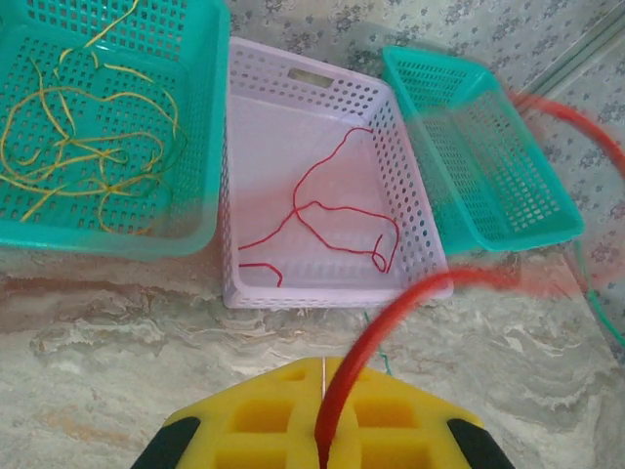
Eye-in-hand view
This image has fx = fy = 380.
- true distance the point at (x=586, y=116) to the point at (x=569, y=178): 12 centimeters.
- Distance (the point at (x=126, y=157), the point at (x=495, y=180)): 59 centimeters.
- the point at (x=126, y=157) depth value: 42 centimeters.
- the point at (x=208, y=450) depth (from camera): 6 centimeters.
- the point at (x=191, y=346) depth value: 37 centimeters.
- the point at (x=495, y=180) distance from lens: 69 centimeters.
- sensor-to-point at (x=543, y=270) distance: 67 centimeters.
- measured depth of the point at (x=569, y=178): 78 centimeters.
